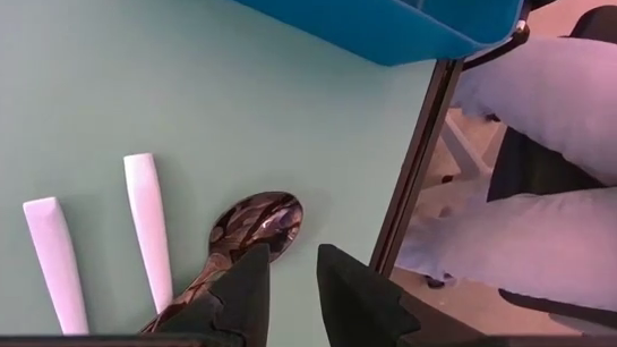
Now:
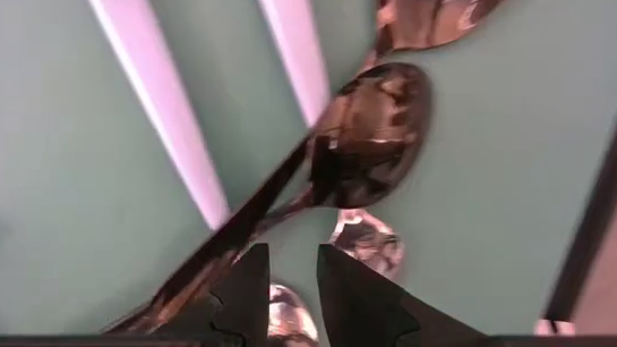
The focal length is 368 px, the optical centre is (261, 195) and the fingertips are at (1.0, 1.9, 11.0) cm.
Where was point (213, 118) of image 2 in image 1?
[95, 300]
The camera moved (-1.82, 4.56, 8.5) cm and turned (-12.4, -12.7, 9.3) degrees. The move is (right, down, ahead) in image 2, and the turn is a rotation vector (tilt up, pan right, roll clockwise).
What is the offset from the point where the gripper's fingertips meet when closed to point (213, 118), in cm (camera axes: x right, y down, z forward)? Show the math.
Match in image 1: (95, 300)
Lens distortion: small
Without the rotation = (95, 300) rotated by (12.4, 12.7, -9.3) degrees = (201, 230)
Disparity in y = 230 - 118 = 112 px
Pixels from centre = 230 - 195 = 35 px
Depth = (focal length * move down - pixels from centre * move ahead) / disparity = (368 * 4.56 - 35 * 8.5) / 112 = (1678.08 - 297.5) / 112 = 1380.58 / 112 = 12.3 cm
Right of the camera = (x - centre x) * depth / focal length = (213 - 261) * 12.3 / 368 = -1.6 cm
Down from the camera = (y - centre y) * depth / focal length = (118 - 195) * 12.3 / 368 = -2.6 cm
From the fingertips = (right, down, depth) - fingertips = (-1.6, -2.6, 12.3) - (1.0, 1.9, 11.0) = (-2.6, -4.5, 1.3) cm
Would closing now pinch that exact spot? no
